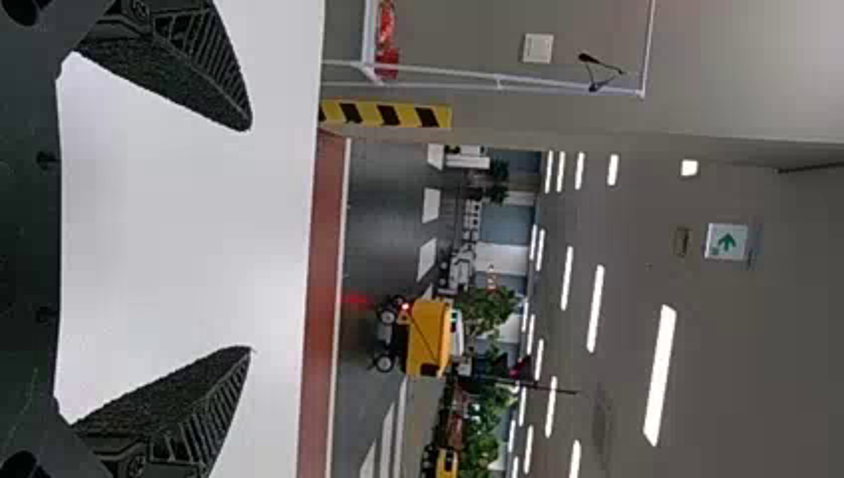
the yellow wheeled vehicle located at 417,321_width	0.66 m.
